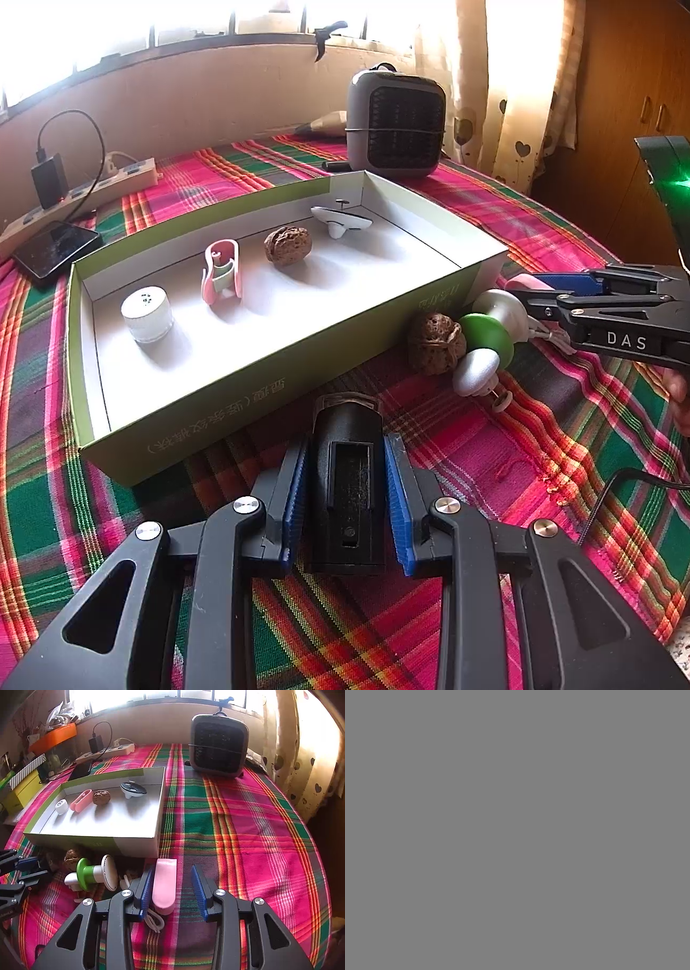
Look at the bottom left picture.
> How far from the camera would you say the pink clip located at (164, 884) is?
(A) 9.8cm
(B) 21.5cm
A
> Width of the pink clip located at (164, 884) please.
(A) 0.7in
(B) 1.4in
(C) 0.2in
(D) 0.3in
A
